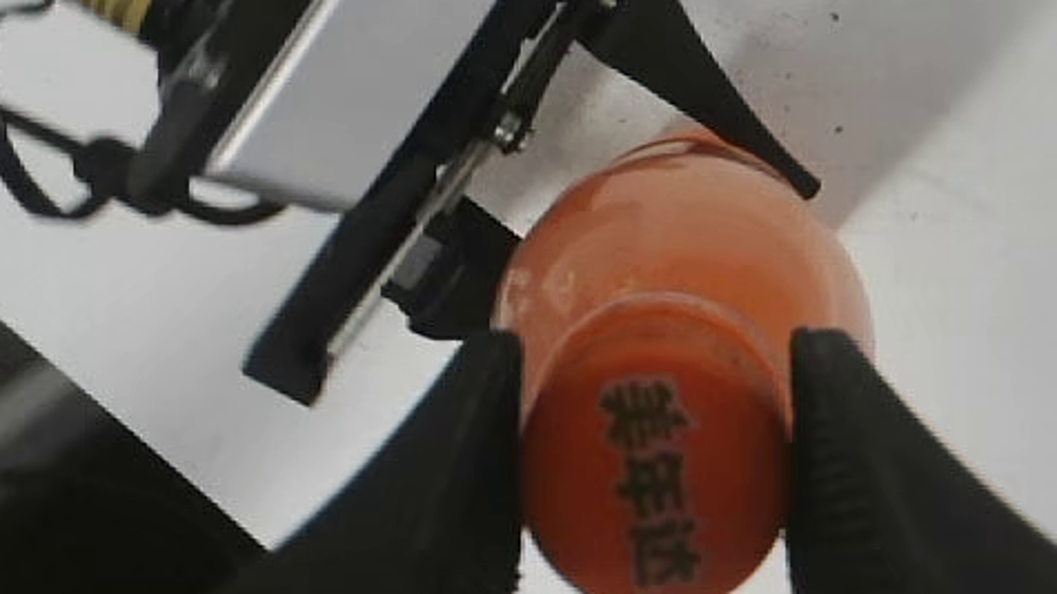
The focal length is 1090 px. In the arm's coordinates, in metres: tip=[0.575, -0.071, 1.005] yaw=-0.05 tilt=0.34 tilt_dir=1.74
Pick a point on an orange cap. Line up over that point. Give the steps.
Orange cap: at (648, 463)
Where the gripper would land: (659, 417)
Error right in the image ≈ 0.000 m
Error up in the image ≈ -0.001 m
Image right, in the arm's axes = (cos(yaw), sin(yaw)) = (cos(-0.05), sin(-0.05)) = (0.999, -0.050)
Image up, in the arm's axes = (-sin(yaw), cos(yaw)) = (0.050, 0.999)
Move = error right × image right + error up × image up = 0.000 × (0.999, -0.050) + (-0.001) × (0.050, 0.999) = (0.000, -0.001) m
Target = tip + move = (0.575, -0.071) + (0.000, -0.001) = (0.575, -0.072) m
Length of the move = √(0.000² + (-0.001)²) = 0.001 m
Lined up before moving (within 0.02 m)? 0.001 < 0.02, so yes
